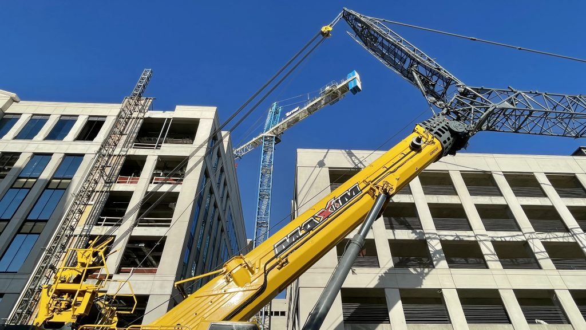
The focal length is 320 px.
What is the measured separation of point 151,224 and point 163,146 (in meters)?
7.49

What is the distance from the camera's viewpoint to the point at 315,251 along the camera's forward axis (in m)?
11.3

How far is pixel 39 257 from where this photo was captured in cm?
2314

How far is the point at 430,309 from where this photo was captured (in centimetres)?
2208

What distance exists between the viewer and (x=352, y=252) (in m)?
10.5

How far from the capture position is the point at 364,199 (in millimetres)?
12992

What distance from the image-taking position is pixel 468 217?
26250 mm

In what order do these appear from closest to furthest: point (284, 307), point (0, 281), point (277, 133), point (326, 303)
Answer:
point (326, 303)
point (0, 281)
point (277, 133)
point (284, 307)

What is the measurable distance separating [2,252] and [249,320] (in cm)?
2309

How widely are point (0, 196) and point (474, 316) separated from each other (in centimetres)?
3690

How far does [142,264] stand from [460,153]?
29456 millimetres

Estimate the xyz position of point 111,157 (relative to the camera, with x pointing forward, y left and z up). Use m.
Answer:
(28.23, 15.75, 0.62)

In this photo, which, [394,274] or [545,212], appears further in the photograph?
[545,212]

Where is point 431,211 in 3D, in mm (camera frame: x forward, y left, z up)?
(28875, -12289, -4147)

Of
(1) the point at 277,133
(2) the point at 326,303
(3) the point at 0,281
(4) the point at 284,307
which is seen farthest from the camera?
(4) the point at 284,307

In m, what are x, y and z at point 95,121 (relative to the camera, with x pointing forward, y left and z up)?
(31.30, 19.00, 4.22)

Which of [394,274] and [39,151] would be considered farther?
[39,151]

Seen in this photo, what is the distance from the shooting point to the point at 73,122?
3091 cm

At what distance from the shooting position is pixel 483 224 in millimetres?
26594

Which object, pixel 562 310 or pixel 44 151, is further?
pixel 44 151

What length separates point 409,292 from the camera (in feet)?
76.2

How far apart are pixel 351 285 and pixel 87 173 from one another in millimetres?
23394

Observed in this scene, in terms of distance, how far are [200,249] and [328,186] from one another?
1298 cm
